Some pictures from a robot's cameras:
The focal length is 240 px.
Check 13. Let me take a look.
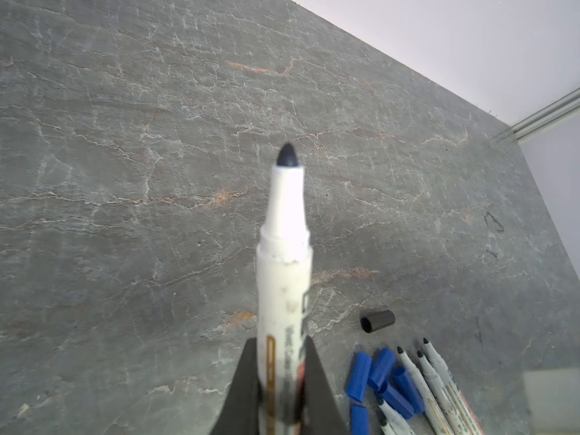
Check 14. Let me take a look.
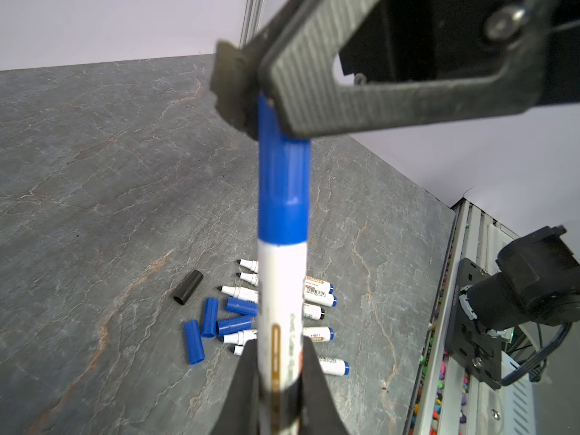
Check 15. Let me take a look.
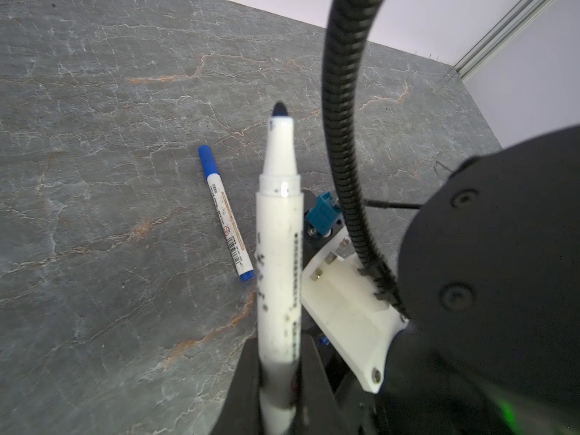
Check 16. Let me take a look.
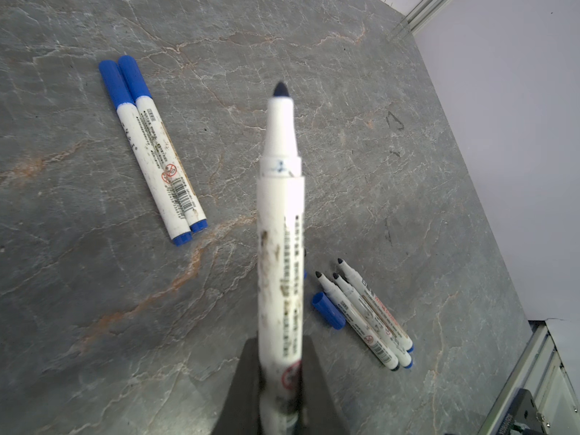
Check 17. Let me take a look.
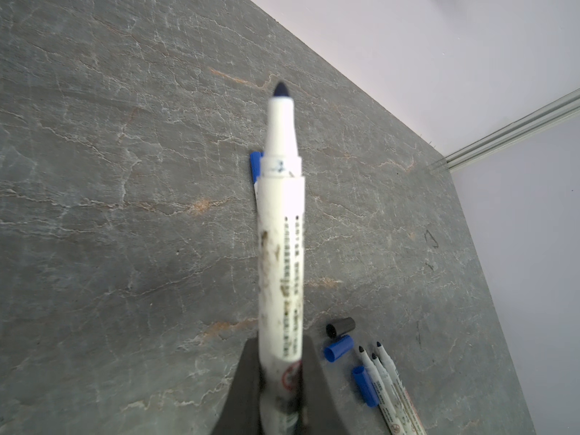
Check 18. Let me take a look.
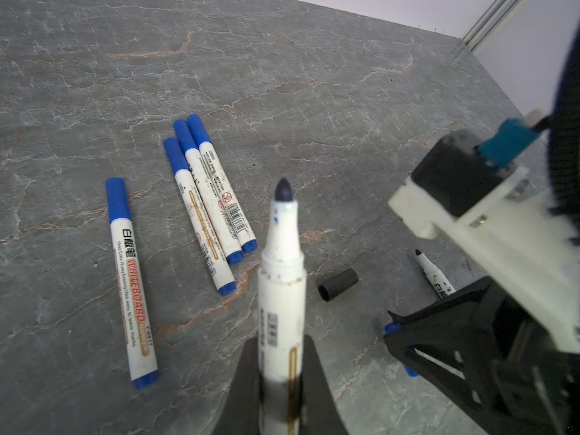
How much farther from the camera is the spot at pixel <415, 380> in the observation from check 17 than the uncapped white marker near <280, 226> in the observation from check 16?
265 millimetres
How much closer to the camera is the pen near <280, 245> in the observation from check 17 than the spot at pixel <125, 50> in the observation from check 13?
166 millimetres
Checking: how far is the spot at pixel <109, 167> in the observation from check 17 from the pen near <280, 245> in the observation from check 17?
189 millimetres
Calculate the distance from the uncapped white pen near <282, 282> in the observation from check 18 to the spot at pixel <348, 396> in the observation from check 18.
167 millimetres
